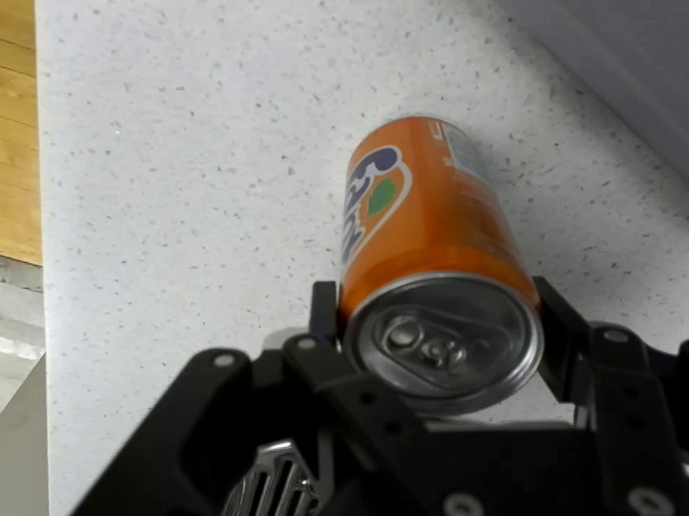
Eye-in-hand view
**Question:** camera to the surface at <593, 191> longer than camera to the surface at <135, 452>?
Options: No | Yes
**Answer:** Yes

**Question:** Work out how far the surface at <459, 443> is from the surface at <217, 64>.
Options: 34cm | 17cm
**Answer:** 17cm

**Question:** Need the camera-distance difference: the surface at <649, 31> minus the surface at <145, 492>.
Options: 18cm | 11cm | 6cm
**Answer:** 11cm

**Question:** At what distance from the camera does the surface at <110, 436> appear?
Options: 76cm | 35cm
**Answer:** 35cm

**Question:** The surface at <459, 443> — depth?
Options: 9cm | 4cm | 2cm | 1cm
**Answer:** 9cm

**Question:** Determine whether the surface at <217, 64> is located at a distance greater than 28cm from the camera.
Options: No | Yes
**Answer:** No

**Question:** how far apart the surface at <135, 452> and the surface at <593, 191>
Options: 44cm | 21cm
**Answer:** 21cm

